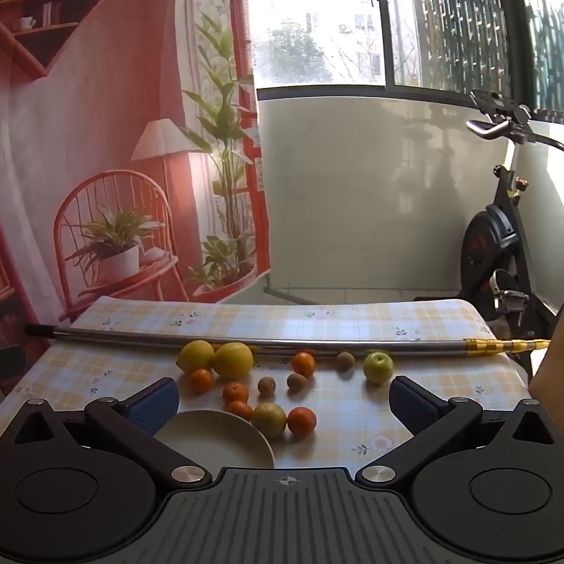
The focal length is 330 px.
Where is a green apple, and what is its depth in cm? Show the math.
Pixel: (378, 367)
Edge pixels: (366, 379), (389, 356)
Size in pixels = √((389 - 366)² + (379 - 356)²) = 33 px
True size ≈ 4.8 cm
Depth = focal length · true size / size in pixels = 330 · 4.8 / 33 = 48.0 cm
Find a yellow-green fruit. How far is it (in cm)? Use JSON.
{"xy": [270, 419], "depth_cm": 39.0}
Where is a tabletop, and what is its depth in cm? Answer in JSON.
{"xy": [386, 321], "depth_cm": 61.6}
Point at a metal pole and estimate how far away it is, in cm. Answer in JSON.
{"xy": [256, 341], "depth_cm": 54.5}
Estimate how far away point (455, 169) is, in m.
1.319
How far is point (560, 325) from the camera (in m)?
0.368
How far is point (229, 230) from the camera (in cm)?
125.5
